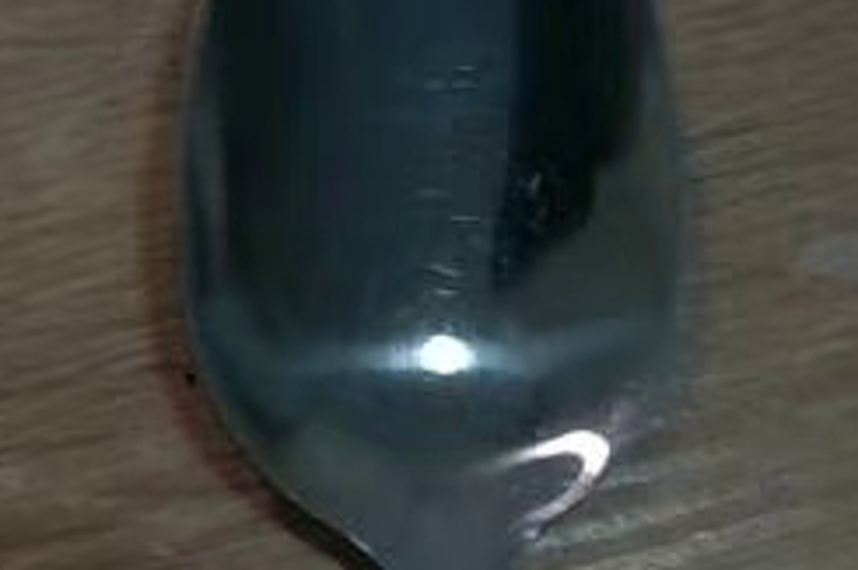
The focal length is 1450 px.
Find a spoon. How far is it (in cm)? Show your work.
Position in the image: (429, 117)
Edge pixels: (188, 191), (682, 202)
Apparent size = √((682 - 188)² + (202 - 191)²) = 494 px
Actual size ≈ 3.6 cm
Depth = focal length · actual size / apparent size = 1450 · 3.6 / 494 = 10.6 cm
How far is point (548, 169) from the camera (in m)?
0.101
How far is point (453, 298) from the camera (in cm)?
9.9
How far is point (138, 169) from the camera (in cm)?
11.4
